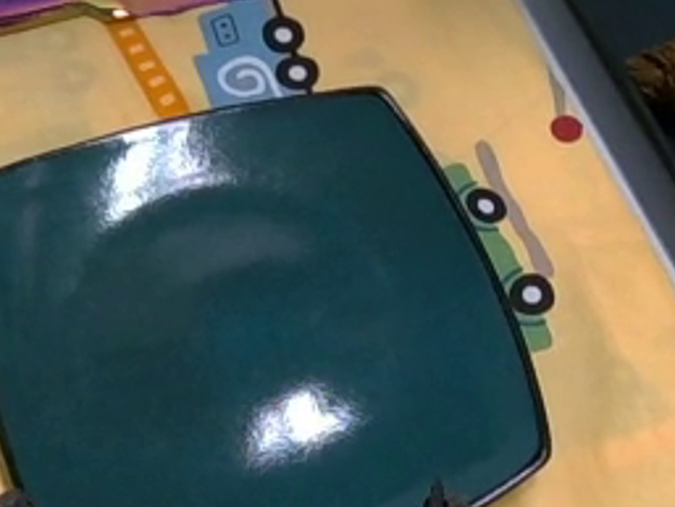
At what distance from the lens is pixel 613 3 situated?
491mm

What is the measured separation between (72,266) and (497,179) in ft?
0.577

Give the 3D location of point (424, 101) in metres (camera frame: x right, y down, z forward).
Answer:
(0.036, -0.063, 0.451)

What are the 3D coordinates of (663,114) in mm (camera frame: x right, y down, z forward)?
(137, -57, 458)

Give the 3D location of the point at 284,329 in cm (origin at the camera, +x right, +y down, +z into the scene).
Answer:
(-1.9, 2.7, 36.5)

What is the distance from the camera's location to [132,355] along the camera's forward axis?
1.162ft

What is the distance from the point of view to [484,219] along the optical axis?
0.420 metres

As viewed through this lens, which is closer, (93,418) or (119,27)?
(93,418)

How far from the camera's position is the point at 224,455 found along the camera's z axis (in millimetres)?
340

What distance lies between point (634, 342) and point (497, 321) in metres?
0.063

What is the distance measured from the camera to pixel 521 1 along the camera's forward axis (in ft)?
1.597

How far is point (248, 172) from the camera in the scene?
0.394 metres

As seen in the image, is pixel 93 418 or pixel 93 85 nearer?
pixel 93 418

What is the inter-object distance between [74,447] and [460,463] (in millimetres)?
130

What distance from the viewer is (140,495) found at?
0.329 metres

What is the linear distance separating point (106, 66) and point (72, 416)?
0.169 meters

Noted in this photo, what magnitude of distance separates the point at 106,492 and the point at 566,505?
0.160m

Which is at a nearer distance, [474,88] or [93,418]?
[93,418]

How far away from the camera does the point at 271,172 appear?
39.5 centimetres

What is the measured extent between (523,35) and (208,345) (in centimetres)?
21.3

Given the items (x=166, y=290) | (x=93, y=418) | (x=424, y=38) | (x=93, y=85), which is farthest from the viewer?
(x=424, y=38)

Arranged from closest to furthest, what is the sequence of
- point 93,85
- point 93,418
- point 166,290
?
1. point 93,418
2. point 166,290
3. point 93,85

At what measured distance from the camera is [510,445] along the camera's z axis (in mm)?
348
